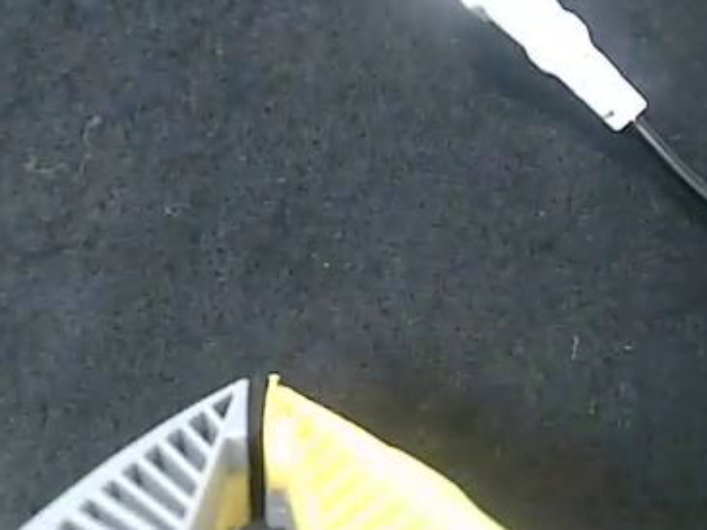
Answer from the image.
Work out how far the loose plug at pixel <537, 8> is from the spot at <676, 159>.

Somewhere around 3.7cm.

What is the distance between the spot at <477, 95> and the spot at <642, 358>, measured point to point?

It comes to 5.8cm.

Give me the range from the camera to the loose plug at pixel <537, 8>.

Roughly 15.9cm from the viewpoint.

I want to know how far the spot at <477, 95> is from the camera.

Somewhere near 17.2cm.

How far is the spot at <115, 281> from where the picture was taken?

About 16.0cm from the camera.

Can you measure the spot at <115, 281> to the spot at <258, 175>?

I get 3.3cm.

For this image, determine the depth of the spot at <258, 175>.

It's 16.6cm away.

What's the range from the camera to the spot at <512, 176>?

16.7cm.

